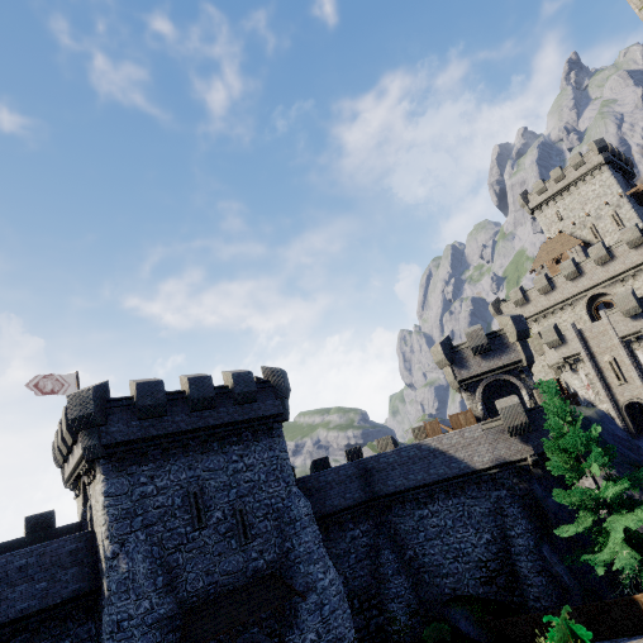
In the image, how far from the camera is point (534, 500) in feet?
75.9

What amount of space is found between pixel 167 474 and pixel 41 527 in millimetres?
8588

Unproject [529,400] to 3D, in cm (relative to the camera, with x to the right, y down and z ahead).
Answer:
(1459, 556, 2778)

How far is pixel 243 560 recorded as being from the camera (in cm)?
2016

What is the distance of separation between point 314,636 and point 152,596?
8.12m

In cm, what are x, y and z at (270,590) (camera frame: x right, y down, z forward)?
(-249, 1326, 1965)

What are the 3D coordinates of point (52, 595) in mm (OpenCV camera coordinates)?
(-11878, 12164, 17946)

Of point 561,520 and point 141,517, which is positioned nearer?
point 141,517

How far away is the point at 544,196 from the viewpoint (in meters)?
55.2

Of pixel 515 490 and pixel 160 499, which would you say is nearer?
pixel 160 499

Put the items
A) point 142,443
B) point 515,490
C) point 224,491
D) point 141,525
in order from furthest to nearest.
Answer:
point 515,490 > point 224,491 > point 142,443 > point 141,525

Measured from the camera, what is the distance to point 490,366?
29132 millimetres

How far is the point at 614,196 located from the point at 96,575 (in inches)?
2429

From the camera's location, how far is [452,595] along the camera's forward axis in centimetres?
2395

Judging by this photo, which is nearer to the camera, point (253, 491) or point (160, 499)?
point (160, 499)

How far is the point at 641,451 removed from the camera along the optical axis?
81.5 ft

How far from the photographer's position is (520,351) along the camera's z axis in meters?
28.4

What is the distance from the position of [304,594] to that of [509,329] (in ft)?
70.2

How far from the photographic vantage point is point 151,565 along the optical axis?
17818 mm

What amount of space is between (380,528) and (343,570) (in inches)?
137

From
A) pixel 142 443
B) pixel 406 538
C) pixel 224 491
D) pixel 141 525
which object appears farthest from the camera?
pixel 406 538

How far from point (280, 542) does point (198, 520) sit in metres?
4.72

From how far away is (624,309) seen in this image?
33978mm
